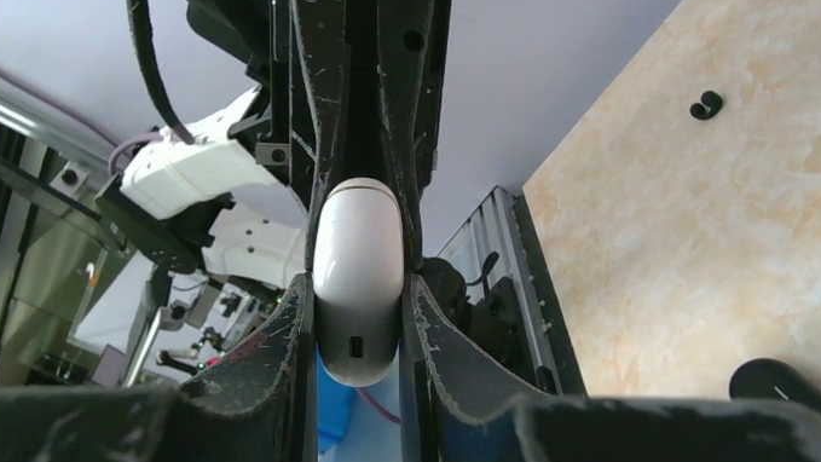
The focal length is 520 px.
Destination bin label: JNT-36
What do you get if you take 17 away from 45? 28
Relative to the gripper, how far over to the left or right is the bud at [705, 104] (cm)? 29.6 centimetres right
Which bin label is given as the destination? JNT-36
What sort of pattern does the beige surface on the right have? It has a mottled, marble-like pattern in cream and tan.
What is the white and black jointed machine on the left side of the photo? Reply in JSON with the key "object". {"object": "robot arm"}
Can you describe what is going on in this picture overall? A black gripper is holding a smooth white rounded case between its fingers. To the right is a beige surface with a couple of small black items on it, and to the left, in the background, is a white and black robot arm. The view is tilted, so the room appears at an angle.
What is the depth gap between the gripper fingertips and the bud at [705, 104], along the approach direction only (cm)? 29.2 centimetres
